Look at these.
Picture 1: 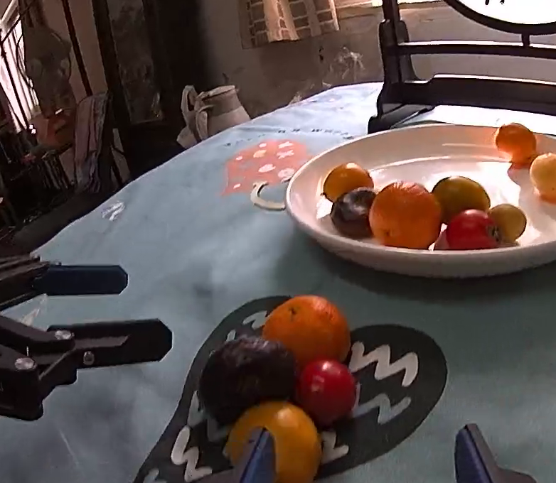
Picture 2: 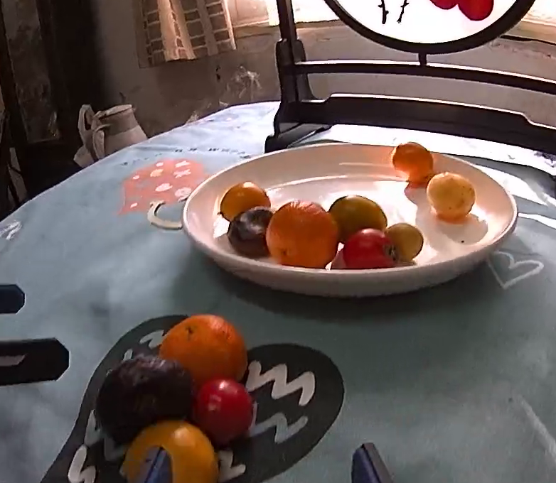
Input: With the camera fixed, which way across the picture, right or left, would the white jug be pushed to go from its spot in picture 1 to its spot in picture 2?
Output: left
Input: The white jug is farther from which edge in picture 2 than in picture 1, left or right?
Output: right
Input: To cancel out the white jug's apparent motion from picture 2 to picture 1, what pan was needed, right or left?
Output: right
